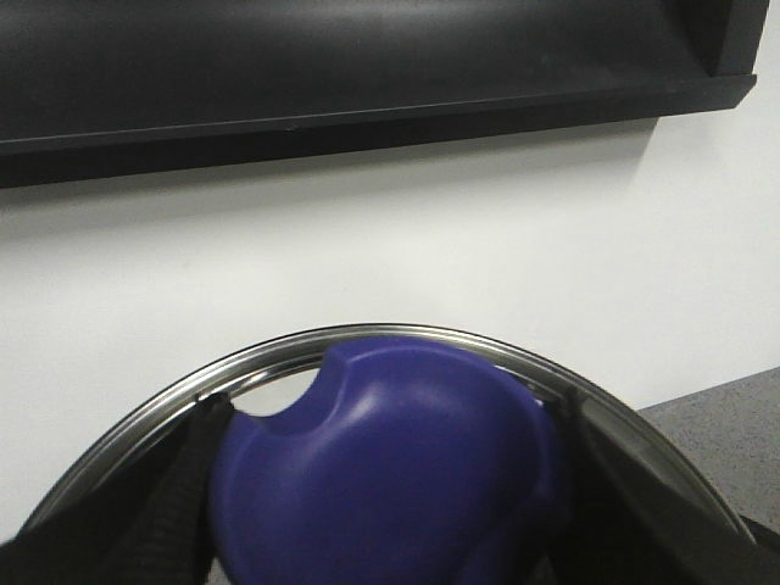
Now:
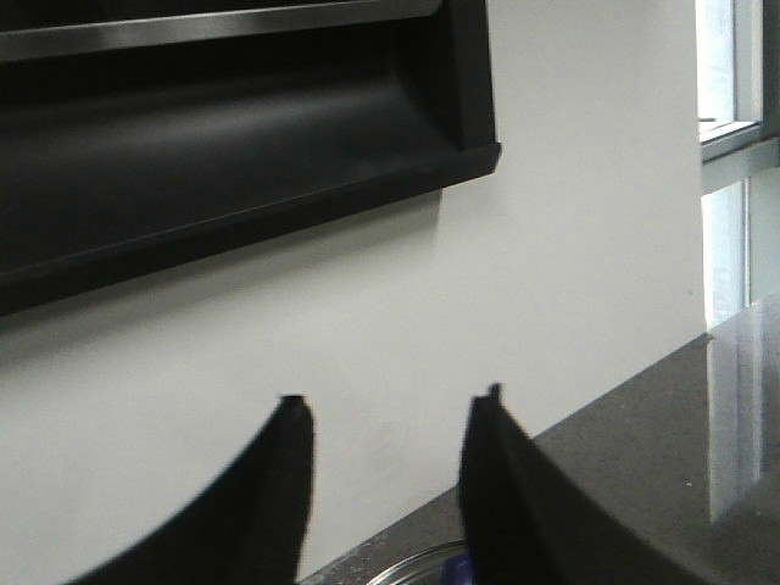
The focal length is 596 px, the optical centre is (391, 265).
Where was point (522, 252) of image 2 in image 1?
[723, 205]
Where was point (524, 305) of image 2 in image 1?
[709, 262]
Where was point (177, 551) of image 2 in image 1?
on the gripper
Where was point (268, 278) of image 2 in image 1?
[464, 179]
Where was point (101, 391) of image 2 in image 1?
[297, 257]
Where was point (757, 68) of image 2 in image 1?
out of view
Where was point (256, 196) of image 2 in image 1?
[492, 88]
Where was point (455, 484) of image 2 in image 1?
hidden
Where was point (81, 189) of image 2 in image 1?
[332, 50]
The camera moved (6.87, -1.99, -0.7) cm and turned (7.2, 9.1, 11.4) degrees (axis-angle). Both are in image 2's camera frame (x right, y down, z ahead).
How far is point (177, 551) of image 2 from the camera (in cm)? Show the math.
In image 1: it moves with the camera, so can't triangulate
Depth by eye ≈ 6.4 cm
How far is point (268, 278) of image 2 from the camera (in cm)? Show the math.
In image 1: (464, 179)
Lens distortion: small
Without the rotation = (464, 179) rotated by (-7.2, -9.1, -11.4) degrees = (358, 251)
Parallax in x = 358 − 268 = 90 px
Pixels from centre = 358 − 391 = -33 px
Depth = (focal length × move right − pixels from centre × move ahead) / parallax = (596 × 6.87 − (-33) × (-0.7)) / 90 = (4094.52 − 23.1) / 90 = 4071.42 / 90 = 45.2 cm
